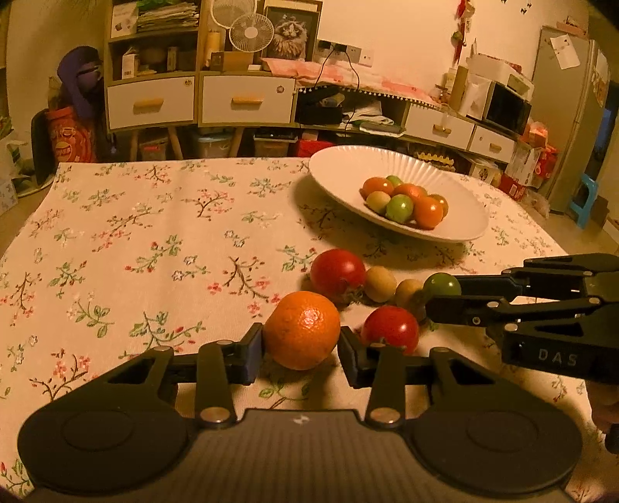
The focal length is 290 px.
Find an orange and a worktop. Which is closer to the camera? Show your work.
Orange: at (302, 328), depth ≈ 13.2 cm
Worktop: at (115, 240), depth ≈ 21.8 cm
Compare the depths: 13.2 < 21.8
Closer: orange
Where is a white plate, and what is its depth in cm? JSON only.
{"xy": [347, 170], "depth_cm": 33.7}
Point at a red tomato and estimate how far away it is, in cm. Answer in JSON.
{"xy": [390, 328], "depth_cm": 15.9}
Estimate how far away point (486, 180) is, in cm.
150.0
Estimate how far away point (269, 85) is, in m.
0.96
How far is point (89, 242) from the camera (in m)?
0.21
